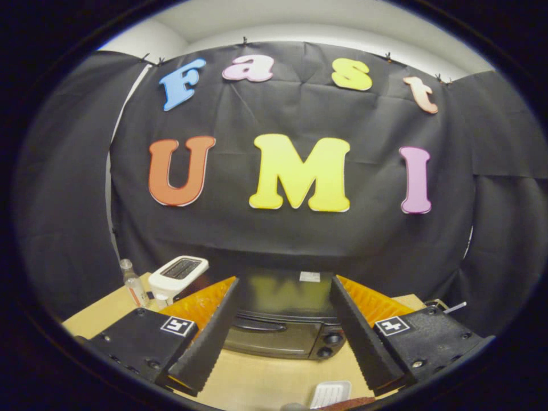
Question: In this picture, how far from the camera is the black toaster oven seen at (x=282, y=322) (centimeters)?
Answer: ~24.1 centimeters.

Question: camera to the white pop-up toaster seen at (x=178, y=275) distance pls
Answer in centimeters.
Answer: ~43.0 centimeters.

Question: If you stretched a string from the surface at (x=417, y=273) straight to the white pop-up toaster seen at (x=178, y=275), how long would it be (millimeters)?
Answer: ~904 millimeters.

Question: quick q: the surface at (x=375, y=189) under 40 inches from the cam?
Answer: Yes.

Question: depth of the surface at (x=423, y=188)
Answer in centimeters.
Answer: ~53.5 centimeters.

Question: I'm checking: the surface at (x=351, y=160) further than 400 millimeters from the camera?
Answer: Yes.

